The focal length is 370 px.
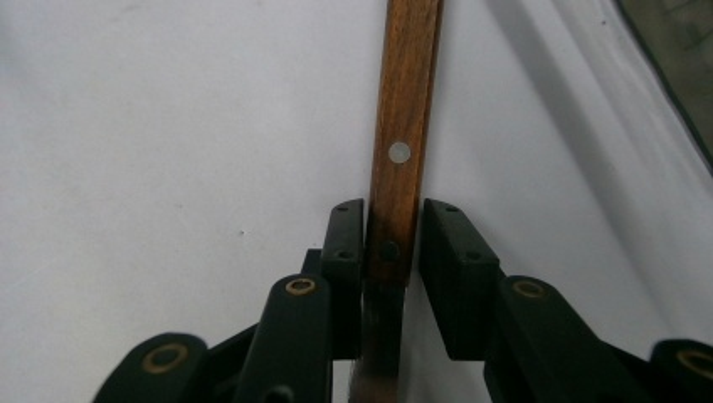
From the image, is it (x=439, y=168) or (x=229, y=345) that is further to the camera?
(x=439, y=168)

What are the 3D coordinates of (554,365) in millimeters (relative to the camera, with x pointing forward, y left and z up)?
(49, -27, -22)

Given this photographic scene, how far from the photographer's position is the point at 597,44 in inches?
4.15

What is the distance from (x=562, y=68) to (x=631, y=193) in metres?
0.042

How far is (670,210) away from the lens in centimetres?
10.4

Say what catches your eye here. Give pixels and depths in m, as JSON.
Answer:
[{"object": "knife", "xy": [404, 125], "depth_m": 0.083}]

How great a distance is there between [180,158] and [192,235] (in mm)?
25

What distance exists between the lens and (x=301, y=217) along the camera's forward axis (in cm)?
11.3

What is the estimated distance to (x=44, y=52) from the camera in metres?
0.120

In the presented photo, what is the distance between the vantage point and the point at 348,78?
4.39 inches

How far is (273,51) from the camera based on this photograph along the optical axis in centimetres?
11.4

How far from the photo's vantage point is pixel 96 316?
0.118m

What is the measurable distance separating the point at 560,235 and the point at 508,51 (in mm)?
57

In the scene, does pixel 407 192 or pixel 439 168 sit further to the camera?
pixel 439 168

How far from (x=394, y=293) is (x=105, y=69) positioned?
0.116 metres

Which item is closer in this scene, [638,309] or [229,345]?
[229,345]

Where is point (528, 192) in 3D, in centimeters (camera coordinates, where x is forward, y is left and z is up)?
(10.7, -5.1, 0.3)

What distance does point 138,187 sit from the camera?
0.385 ft
